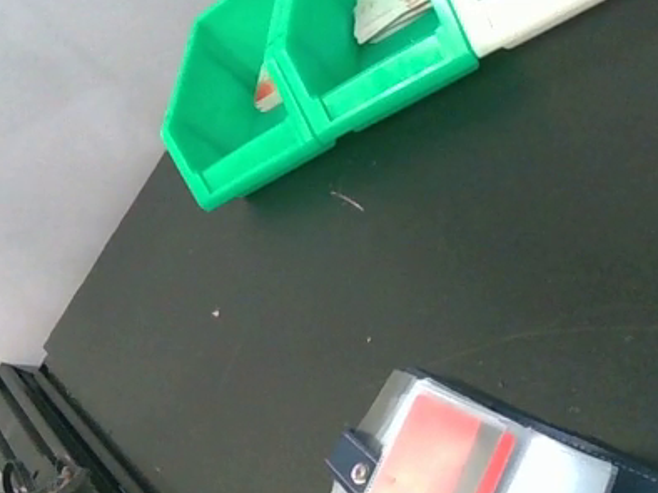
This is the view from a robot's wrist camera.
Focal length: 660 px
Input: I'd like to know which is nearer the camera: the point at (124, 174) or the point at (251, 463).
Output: the point at (251, 463)
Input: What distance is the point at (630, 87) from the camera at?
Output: approximately 0.33 m
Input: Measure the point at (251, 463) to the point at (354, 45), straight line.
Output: approximately 0.32 m
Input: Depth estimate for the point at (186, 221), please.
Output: approximately 0.59 m
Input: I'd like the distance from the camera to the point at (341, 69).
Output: approximately 0.49 m
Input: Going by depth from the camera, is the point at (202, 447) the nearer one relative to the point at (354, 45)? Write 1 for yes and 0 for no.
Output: 1
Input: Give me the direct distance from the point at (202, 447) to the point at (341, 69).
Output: approximately 0.28 m
